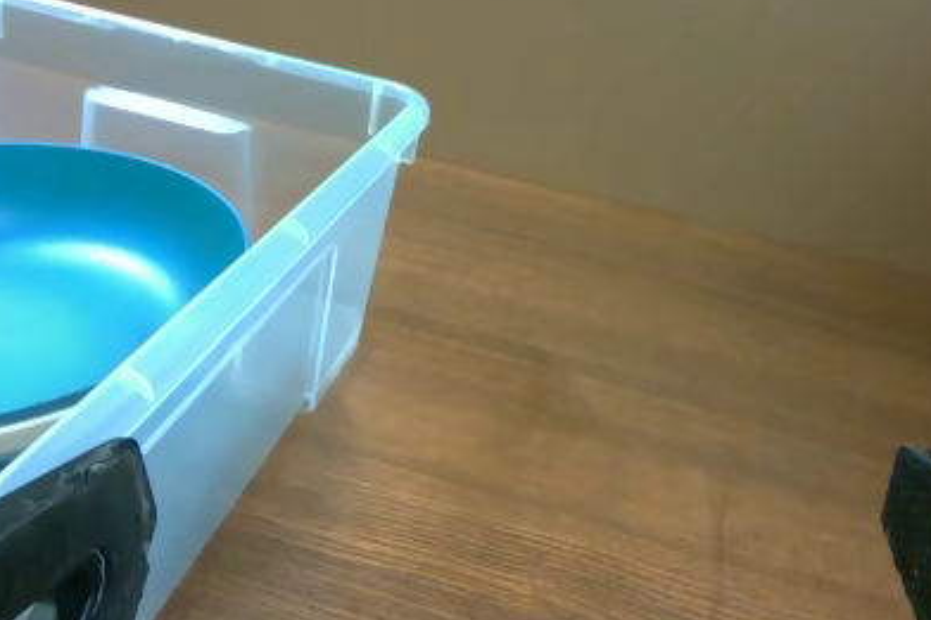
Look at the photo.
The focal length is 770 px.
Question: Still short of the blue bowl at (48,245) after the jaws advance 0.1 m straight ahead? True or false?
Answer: true

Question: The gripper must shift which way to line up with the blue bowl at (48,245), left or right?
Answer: left

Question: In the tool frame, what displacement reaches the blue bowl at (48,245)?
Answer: left: 0.240 m, down: 0.105 m and forward: 0.255 m

